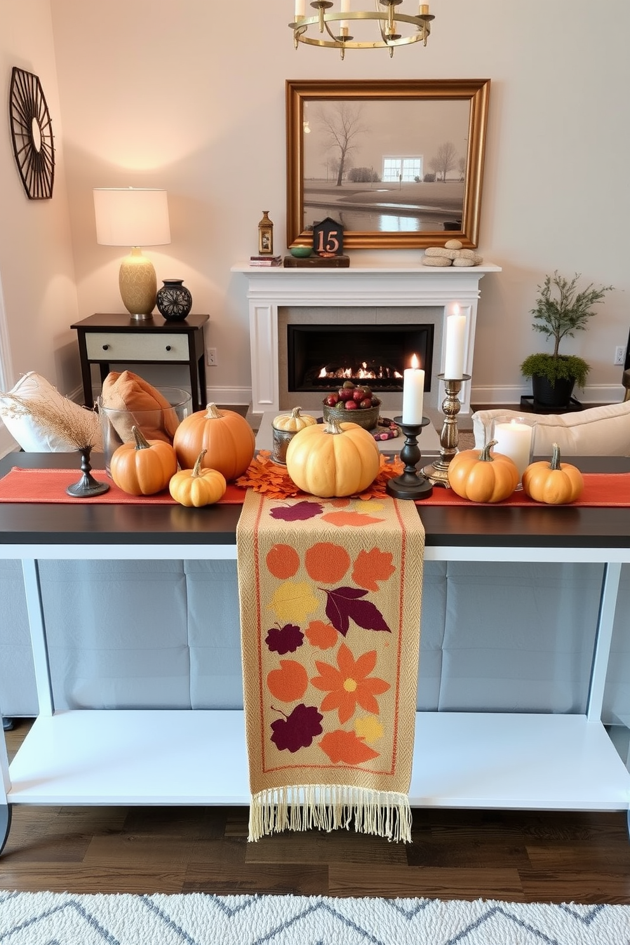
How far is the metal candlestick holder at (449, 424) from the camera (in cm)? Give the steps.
Edges: (462, 373), (441, 486)
True size ≈ 26.4 cm
Apparent size = √((462 − 441)² + (486 − 373)²) = 115 px
Focal length ≈ 750 px
Distance from the camera = focal length × true size ÷ apparent size = 750 × 26.4 ÷ 115 = 172.2 cm
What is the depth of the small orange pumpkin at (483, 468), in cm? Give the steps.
Edges: (447, 474), (519, 475)
True size ≈ 14.8 cm
Apparent size = √((519 − 447)² + (475 − 474)²) = 72 px
Distance from the camera = focal length × true size ÷ apparent size = 750 × 14.8 ÷ 72 = 154.2 cm
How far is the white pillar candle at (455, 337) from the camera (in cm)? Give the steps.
Edges: (456, 304), (453, 379)
True size ≈ 16.1 cm
Apparent size = √((456 − 453)² + (379 − 304)²) = 75 px
Distance from the camera = focal length × true size ÷ apparent size = 750 × 16.1 ÷ 75 = 161.0 cm
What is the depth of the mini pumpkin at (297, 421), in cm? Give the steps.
Edges: (272, 426), (316, 421)
True size ≈ 10.5 cm
Apparent size = √((316 − 272)² + (426 − 421)²) = 44 px
Distance from the camera = focal length × true size ÷ apparent size = 750 × 10.5 ÷ 44 = 179.0 cm
